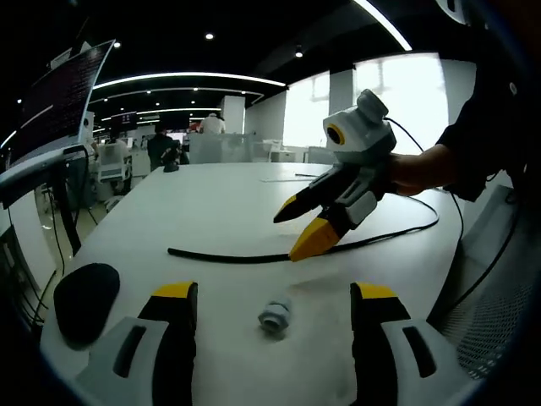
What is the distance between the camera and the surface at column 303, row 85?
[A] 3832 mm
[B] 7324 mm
A
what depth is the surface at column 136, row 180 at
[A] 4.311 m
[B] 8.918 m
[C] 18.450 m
A
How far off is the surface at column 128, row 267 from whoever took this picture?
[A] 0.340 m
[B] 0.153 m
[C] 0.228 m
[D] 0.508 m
B
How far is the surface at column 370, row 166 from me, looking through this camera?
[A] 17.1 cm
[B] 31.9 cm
A
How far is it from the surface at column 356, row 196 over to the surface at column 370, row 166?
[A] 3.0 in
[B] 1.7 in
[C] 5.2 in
B
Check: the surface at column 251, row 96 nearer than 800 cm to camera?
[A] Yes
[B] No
A
